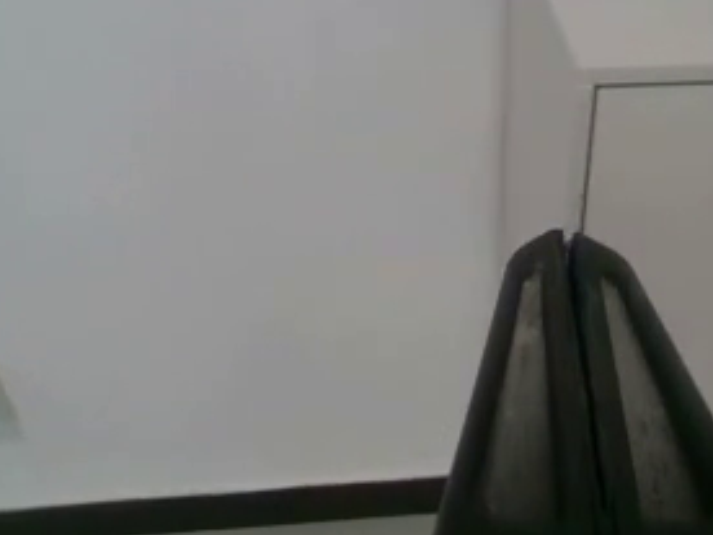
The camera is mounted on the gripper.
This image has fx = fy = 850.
Input: In this image, is point (233, 295) over 200cm away from the camera? (yes/no)
Output: no
Input: Length of the straight line joining point (164, 169) and point (45, 81) (centimetres)? A rough figure will do. Just the number.
Output: 11
Input: For this image, determine the depth of point (45, 81). (Unit: centimetres) A rough figure will do. Just the number.
Output: 74
